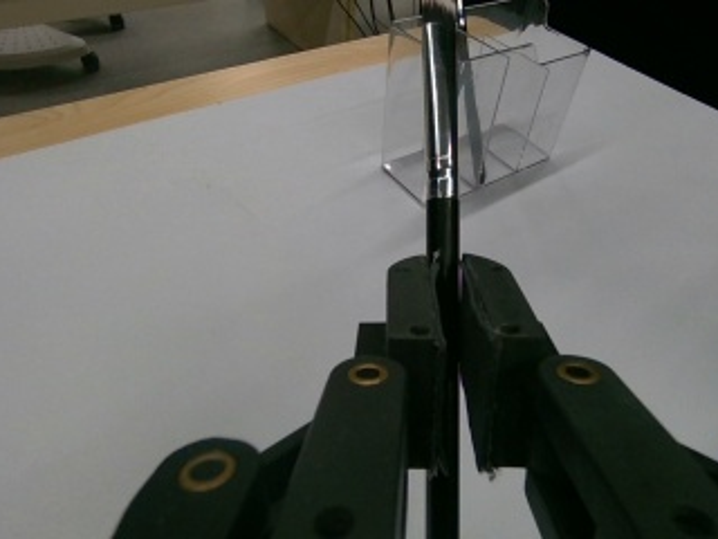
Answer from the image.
Which is closer to where the photo was taken from, pixel x=182, y=95 or pixel x=440, y=450?
A: pixel x=182, y=95
B: pixel x=440, y=450
Answer: B
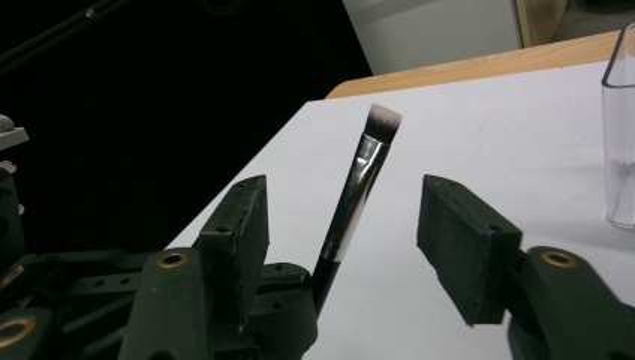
Which is closer to where the photo was taken from, pixel x=430, y=171 or pixel x=277, y=198?
A: pixel x=277, y=198
B: pixel x=430, y=171
Answer: B
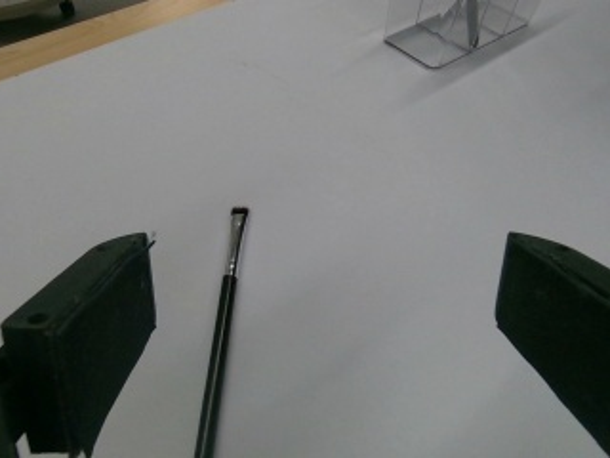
Which is closer to where the photo was taken from, the brush at x=223, y=315 or pixel x=374, y=228?
A: pixel x=374, y=228
B: the brush at x=223, y=315
Answer: B
